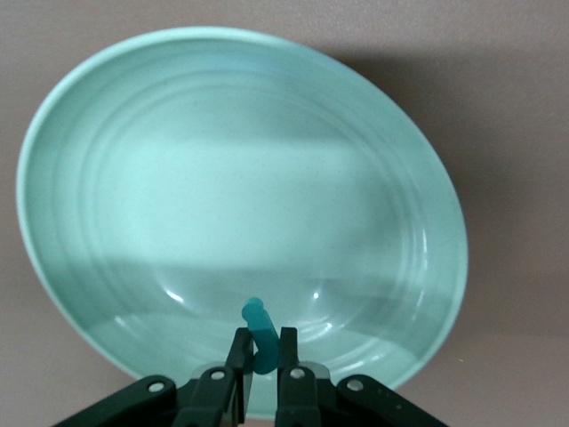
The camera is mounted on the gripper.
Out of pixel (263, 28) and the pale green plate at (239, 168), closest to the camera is pixel (263, 28).
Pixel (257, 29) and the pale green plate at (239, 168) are 2.2 inches apart.
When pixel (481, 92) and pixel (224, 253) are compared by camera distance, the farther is pixel (224, 253).
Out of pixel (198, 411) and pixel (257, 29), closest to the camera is pixel (198, 411).
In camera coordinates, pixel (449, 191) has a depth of 5.1 inches.
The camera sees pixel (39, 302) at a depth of 8.6 inches.
